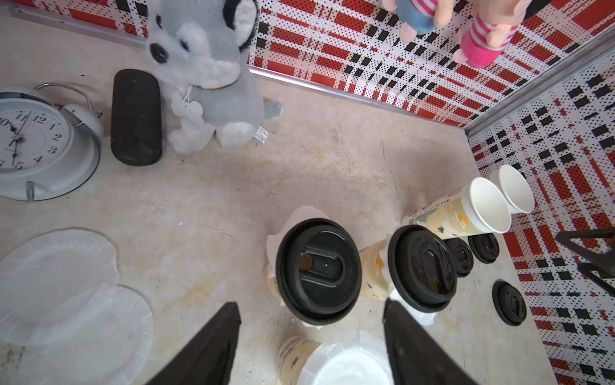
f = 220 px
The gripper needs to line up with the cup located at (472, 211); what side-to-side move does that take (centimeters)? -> right 24.9 centimeters
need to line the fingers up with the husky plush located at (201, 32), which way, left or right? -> left
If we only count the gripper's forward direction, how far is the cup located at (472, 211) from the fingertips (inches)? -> 8.6 inches
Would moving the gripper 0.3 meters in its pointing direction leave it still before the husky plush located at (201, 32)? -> no
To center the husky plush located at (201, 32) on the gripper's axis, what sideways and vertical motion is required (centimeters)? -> left 11.5 centimeters and up 12.4 centimeters
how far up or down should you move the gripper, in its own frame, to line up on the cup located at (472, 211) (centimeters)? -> down 8.9 centimeters
